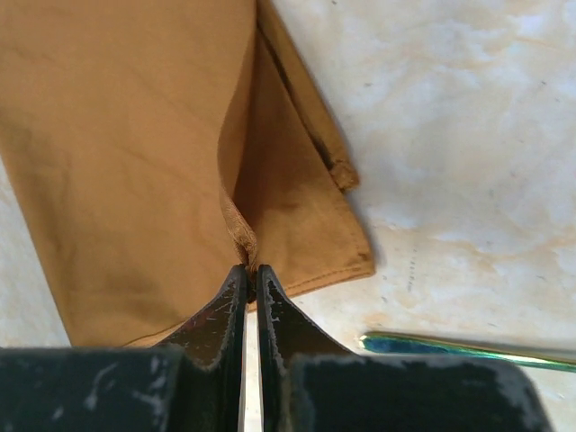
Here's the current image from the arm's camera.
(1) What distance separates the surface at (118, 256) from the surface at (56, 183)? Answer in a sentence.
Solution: The surface at (118, 256) and the surface at (56, 183) are 77 millimeters apart.
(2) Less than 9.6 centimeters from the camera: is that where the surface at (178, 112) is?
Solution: nope
